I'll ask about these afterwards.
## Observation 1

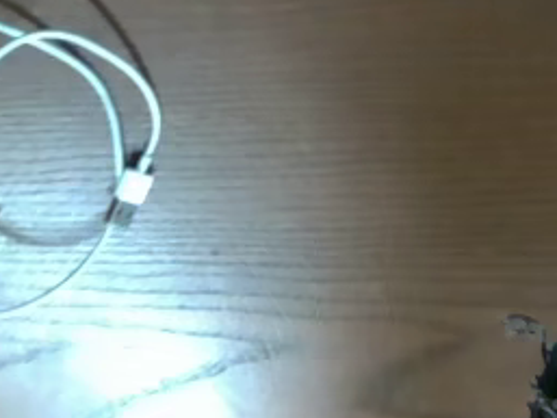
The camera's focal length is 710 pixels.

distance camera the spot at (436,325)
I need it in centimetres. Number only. 36.2
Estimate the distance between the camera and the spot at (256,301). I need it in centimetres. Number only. 34.4
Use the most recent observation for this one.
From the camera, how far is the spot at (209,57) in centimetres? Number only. 29.7
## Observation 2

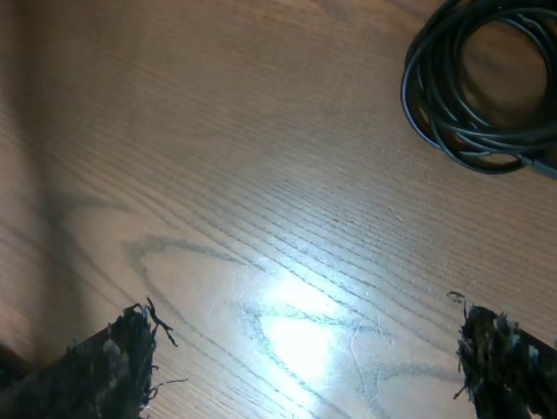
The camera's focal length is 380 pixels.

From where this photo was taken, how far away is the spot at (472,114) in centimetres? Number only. 20.8
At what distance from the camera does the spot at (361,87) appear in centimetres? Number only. 24.1
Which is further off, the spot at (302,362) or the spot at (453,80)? spot at (302,362)
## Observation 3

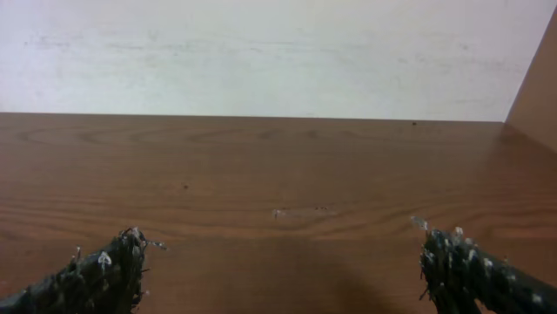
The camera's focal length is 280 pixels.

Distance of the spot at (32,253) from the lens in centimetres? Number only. 29.2
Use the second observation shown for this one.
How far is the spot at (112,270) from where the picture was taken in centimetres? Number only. 32.6
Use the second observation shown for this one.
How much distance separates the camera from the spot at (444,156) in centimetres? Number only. 23.0
